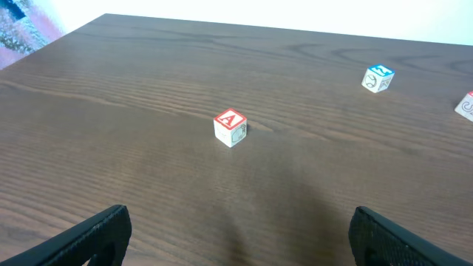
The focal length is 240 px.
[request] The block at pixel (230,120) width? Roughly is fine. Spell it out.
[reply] four centimetres
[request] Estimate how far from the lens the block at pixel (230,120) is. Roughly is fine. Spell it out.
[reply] twenty-nine centimetres
